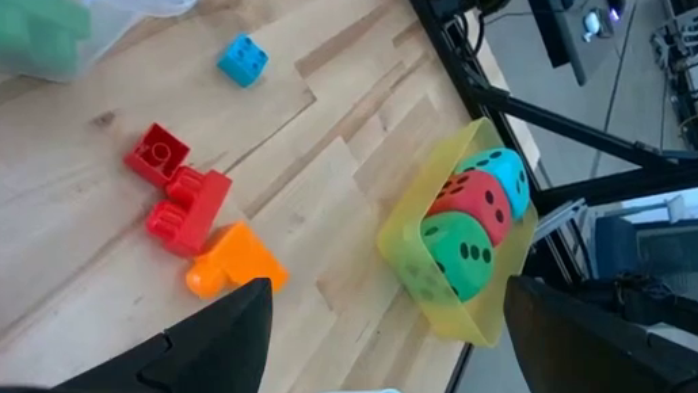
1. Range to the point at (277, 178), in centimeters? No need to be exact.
The point at (277, 178) is at a depth of 41 cm.
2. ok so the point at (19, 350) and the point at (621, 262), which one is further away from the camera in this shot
Between the point at (19, 350) and the point at (621, 262), the more distant from the lens is the point at (621, 262).
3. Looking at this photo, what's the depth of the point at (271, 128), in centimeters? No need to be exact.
From the look of it, the point at (271, 128) is 42 cm from the camera.
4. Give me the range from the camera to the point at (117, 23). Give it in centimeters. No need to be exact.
Seen from the camera, the point at (117, 23) lies at a depth of 23 cm.
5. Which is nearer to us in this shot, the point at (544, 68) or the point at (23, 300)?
Between the point at (544, 68) and the point at (23, 300), the one closer to the camera is the point at (23, 300).
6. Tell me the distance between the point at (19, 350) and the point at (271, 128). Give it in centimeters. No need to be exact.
A string stretched from the point at (19, 350) to the point at (271, 128) would measure 26 cm.
